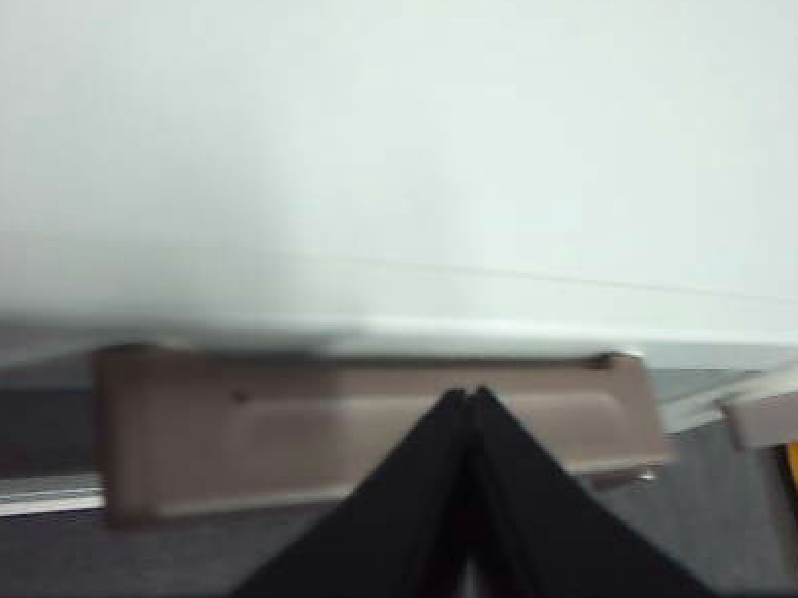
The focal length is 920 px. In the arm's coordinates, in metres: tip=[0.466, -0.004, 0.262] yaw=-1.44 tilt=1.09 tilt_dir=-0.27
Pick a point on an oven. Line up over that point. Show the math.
Oven: pixel (309, 47)
Where the gripper would land: (328, 525)
Gap right in the picture: about -0.016 m
Gap up in the picture: about 0.094 m
Picture right, in the arm's axes = (cos(yaw), sin(yaw)) = (cos(-1.44), sin(-1.44)) = (0.130, -0.991)
Picture up, in the arm's axes = (-sin(yaw), cos(yaw)) = (0.991, 0.130)
Move = gap right * picture right + gap up * picture up = -0.016 * (0.130, -0.991) + 0.094 * (0.991, 0.130) = (0.091, 0.028) m
New position = tip + move = (0.466, -0.004) + (0.091, 0.028) = (0.557, 0.024) m
Distance to move = sqrt(0.091^2 + 0.028^2) = 0.095 m
Lined up already (within 0.02 m)? 0.095 >= 0.02, so no
